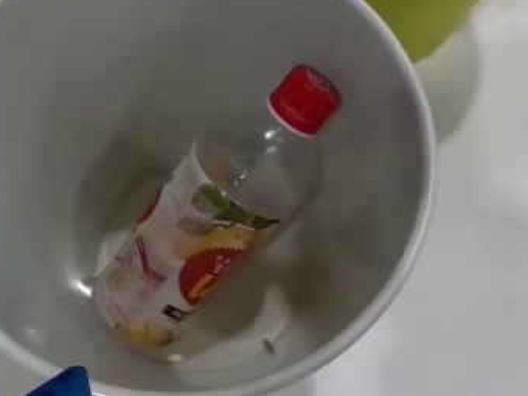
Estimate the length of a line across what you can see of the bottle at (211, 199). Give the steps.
Physical span ≈ 6.0 cm
Endpoints: (177, 167), (256, 241)
Span in pixels = √((256 - 177)² + (241 - 167)²) = 108 px
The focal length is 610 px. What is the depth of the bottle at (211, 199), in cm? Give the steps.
Distance = focal length · physical span / span in pixels = 610 · 6.0 / 108 = 33.9 cm
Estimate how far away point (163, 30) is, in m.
0.32
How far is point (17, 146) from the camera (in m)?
0.31
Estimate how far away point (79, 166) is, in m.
0.38
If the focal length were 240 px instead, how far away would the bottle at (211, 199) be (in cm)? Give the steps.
Distance = focal length · physical span / span in pixels = 240 · 6.0 / 108 = 13.3 cm
